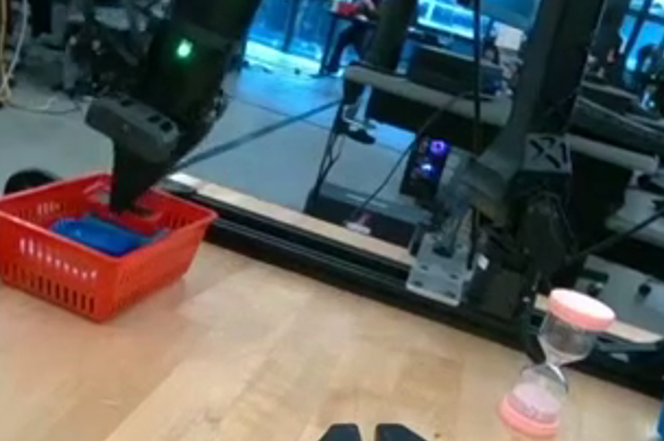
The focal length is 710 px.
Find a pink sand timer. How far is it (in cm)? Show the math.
Position in the image: (577, 317)
Opposite edges: (520, 431), (587, 297)
Size in the image = sqrt((587 - 520)^2 + (431 - 297)^2) = 150 px
Real size: about 10.5 cm
Distance from the camera = focal length * real size / size in the image = 710 * 10.5 / 150 = 49.7 cm
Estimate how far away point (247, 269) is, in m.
0.638
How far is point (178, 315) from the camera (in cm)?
52.8
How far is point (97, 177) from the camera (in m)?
0.577
